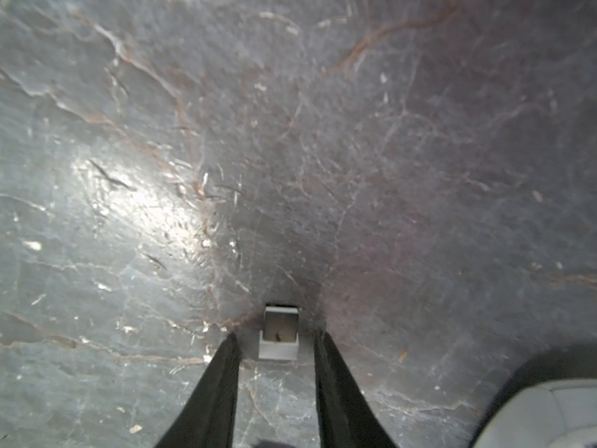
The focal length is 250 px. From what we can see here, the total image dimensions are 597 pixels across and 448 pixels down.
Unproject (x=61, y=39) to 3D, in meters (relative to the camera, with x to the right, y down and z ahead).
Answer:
(-0.060, -0.043, 0.056)

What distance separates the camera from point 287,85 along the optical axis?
0.216ft

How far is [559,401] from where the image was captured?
101mm

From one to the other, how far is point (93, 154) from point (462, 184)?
11.0 cm

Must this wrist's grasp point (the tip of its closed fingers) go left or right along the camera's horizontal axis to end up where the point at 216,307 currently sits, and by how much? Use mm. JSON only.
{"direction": "left", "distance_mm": 20}

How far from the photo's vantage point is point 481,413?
0.399 feet

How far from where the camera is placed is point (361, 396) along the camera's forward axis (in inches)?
2.78

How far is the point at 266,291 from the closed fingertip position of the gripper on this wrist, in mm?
27

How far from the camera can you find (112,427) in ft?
0.35

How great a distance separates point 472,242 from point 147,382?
13.2cm

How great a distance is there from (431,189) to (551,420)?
0.297 ft

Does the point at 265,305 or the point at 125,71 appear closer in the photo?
the point at 125,71

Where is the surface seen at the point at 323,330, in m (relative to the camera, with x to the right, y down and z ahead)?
(0.009, 0.037, 0.097)

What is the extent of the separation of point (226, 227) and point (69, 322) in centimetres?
7.1

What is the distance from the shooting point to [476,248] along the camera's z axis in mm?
90

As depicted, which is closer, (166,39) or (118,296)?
(166,39)

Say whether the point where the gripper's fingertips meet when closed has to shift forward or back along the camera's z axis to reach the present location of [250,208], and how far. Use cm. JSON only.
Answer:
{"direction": "back", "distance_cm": 1.9}

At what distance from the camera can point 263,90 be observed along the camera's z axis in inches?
2.58

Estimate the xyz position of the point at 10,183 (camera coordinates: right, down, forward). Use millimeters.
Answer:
(-87, -11, 66)

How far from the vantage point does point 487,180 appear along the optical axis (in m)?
0.08

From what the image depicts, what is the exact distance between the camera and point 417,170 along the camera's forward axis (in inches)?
3.07

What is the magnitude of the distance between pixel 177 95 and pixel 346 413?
88 mm

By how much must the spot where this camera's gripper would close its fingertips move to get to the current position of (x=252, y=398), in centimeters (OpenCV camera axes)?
(-1.0, 2.1, 1.1)

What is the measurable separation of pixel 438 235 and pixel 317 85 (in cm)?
5.9

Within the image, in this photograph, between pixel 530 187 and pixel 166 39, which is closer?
pixel 166 39
